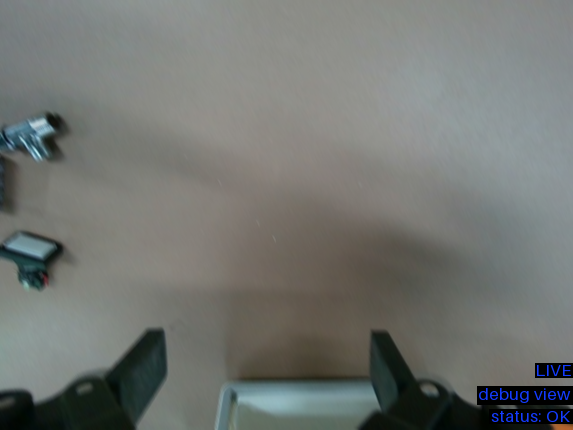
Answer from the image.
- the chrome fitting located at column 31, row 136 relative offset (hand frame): Left 0.24m / up 0.13m / forward 0.18m.
